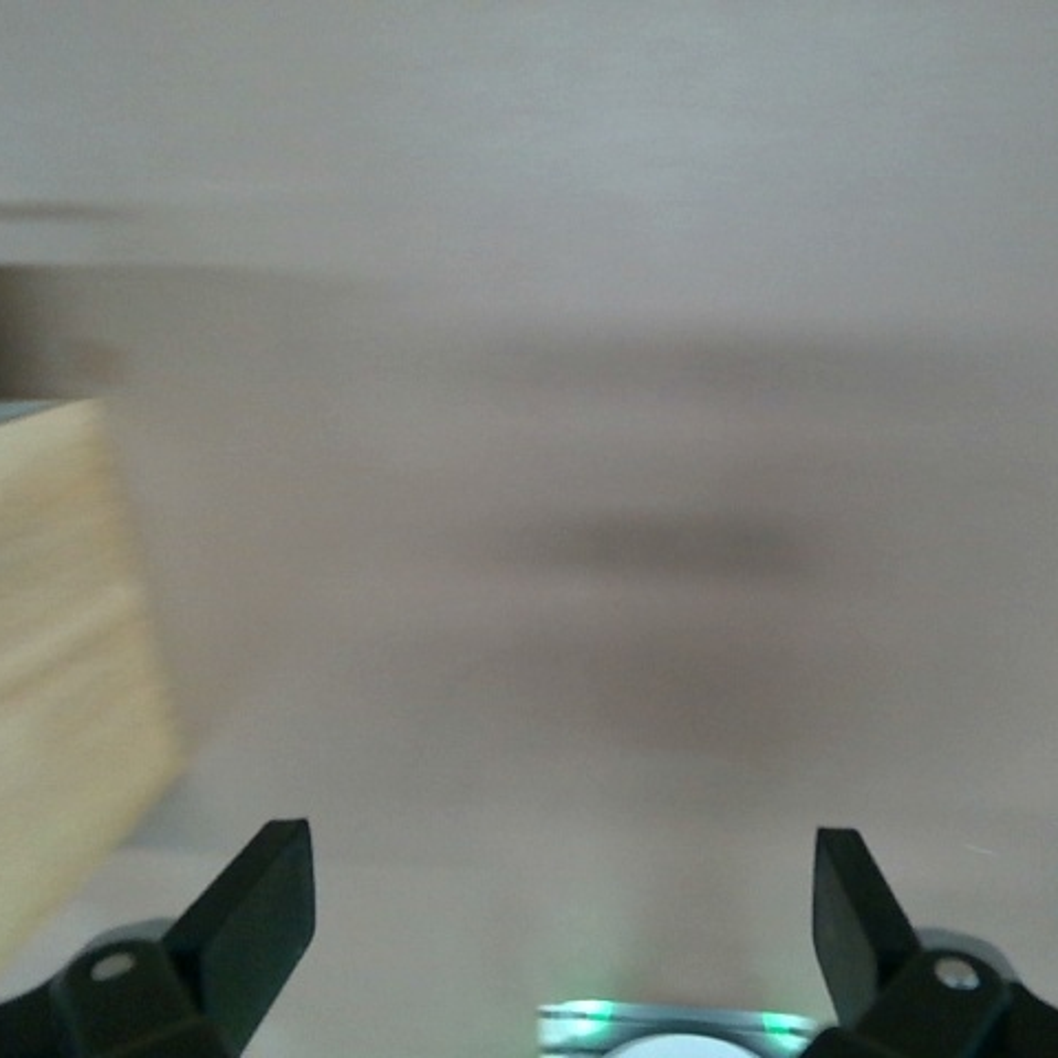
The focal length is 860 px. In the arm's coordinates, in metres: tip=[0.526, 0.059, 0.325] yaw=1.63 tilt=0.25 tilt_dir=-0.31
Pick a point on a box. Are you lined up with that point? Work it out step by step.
Box: pixel (29, 660)
Spot straight below the gripper: (653, 439)
Error right in the picture ≈ -0.314 m
Error up in the picture ≈ -0.092 m
Picture right, in the arm's axes = (cos(yaw), sin(yaw)) = (cos(1.63), sin(1.63)) = (-0.059, 0.998)
Picture up, in the arm's axes = (-sin(yaw), cos(yaw)) = (-0.998, -0.059)
Move = error right × picture right + error up × picture up = -0.314 × (-0.059, 0.998) + (-0.092) × (-0.998, -0.059) = (0.110, -0.308) m
Target = tip + move = (0.526, 0.059) + (0.110, -0.308) = (0.636, -0.249) m
Length of the move = √(0.110² + (-0.308)²) = 0.327 m
Lined up (within 0.02 m)? 0.327 ≥ 0.02, so no
